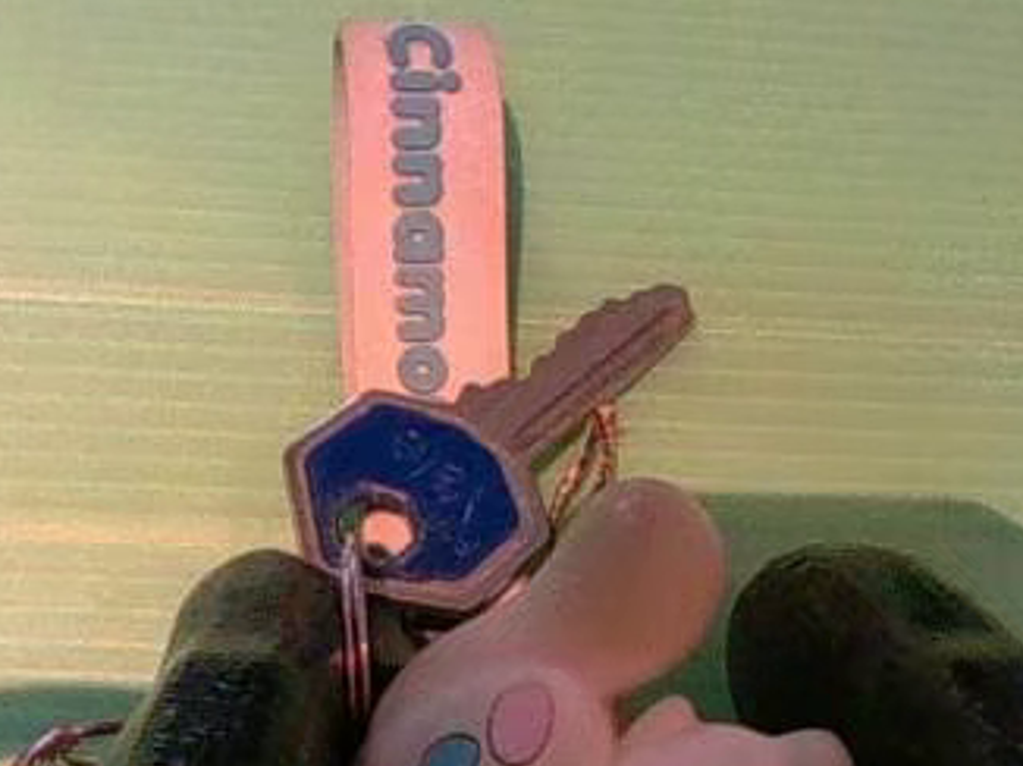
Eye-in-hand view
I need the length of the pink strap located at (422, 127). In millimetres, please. About 36 mm.
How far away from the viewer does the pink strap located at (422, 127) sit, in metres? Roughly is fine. About 0.12 m.
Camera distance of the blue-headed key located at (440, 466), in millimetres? About 107 mm.
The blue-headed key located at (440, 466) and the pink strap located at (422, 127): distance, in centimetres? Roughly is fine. About 3 cm.
